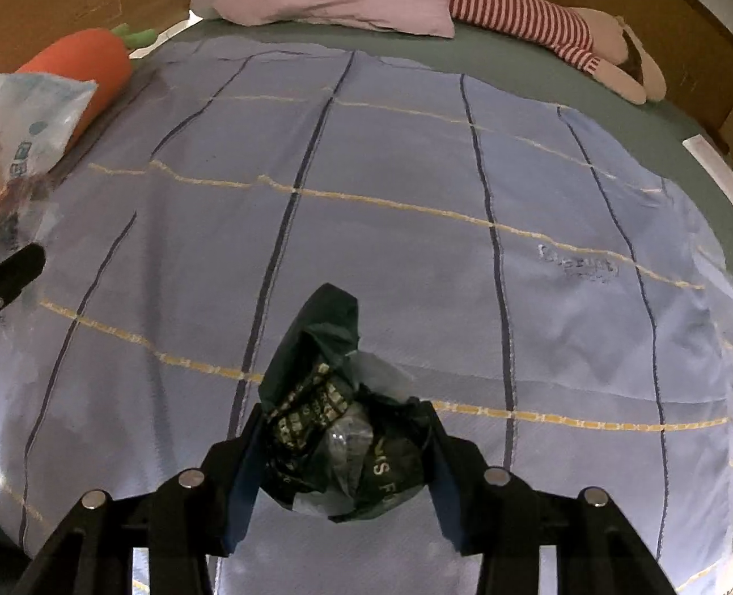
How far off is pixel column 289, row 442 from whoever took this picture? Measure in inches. 3.6 inches
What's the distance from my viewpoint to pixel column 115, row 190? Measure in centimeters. 26.2 centimeters
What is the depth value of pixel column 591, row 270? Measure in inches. 10.2 inches
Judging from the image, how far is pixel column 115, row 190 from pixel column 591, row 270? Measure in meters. 0.446 meters
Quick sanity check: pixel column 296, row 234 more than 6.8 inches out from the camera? yes
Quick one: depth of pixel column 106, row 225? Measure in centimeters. 24.2 centimeters
